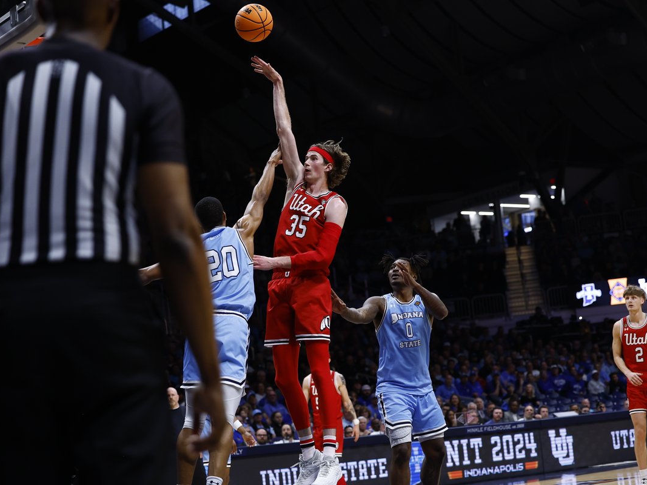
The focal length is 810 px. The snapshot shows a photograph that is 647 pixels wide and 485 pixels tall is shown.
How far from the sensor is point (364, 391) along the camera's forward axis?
59.0ft

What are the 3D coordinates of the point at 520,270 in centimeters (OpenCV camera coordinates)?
(678, 97, 2778)

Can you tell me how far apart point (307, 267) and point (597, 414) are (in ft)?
34.9

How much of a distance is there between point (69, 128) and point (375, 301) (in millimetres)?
5585

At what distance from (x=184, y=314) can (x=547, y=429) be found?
13320 mm

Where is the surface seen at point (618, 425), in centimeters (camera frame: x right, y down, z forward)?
(549, 340, 1501)

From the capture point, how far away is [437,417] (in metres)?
7.02

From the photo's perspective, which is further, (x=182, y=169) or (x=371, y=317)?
(x=371, y=317)

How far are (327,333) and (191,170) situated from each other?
24229 mm

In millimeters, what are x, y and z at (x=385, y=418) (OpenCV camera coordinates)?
(535, 1520, 7003)

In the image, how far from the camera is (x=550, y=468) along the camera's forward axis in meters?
14.1

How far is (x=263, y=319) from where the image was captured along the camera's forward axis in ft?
75.0

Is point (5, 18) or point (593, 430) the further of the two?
point (593, 430)

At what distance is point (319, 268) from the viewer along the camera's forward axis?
20.1 ft

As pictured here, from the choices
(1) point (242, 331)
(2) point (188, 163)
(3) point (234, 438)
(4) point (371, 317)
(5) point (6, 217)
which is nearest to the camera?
(5) point (6, 217)

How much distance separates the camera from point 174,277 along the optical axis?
202cm

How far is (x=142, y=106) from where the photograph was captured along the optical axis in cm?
206

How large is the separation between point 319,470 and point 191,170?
79.1 feet

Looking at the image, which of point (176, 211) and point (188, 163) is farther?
point (188, 163)

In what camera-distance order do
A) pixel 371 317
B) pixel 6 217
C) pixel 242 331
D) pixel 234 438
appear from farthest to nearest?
pixel 234 438 → pixel 371 317 → pixel 242 331 → pixel 6 217

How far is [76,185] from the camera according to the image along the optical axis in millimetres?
1947

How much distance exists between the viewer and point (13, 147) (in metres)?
1.96
